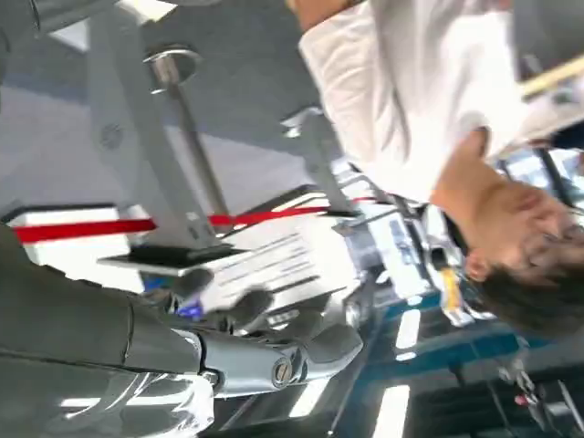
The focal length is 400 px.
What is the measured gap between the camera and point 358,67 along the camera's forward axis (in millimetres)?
625

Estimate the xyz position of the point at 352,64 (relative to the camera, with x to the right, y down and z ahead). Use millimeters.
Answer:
(93, -241, 624)

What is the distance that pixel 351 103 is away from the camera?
644 millimetres

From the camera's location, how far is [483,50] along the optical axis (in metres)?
0.705

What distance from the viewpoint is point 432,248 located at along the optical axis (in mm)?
1722

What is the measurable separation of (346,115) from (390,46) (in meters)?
0.127

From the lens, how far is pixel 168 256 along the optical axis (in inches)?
48.96

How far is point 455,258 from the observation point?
1.690 metres

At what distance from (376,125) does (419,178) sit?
0.434 feet

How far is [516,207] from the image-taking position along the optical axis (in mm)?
645

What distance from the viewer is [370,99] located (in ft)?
2.103

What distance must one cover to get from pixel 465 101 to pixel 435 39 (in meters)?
0.124

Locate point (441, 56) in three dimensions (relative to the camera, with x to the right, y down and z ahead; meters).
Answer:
(0.240, -0.265, 0.662)

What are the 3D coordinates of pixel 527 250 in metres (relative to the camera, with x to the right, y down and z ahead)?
(0.357, 0.048, 0.629)

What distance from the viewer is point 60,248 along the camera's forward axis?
114.25 inches
